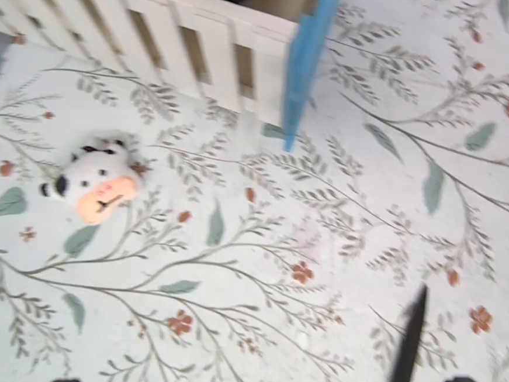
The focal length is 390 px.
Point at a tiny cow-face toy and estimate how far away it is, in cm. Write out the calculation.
Location: (98, 181)
Edges: (73, 158), (116, 207)
Span in the image = √((116 - 73)² + (207 - 158)²) = 65 px
True span ≈ 4.1 cm
Depth = focal length × true span / span in the image = 390 × 4.1 / 65 = 24.6 cm
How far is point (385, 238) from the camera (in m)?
0.270
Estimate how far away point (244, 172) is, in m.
0.278
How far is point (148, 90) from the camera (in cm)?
29.0
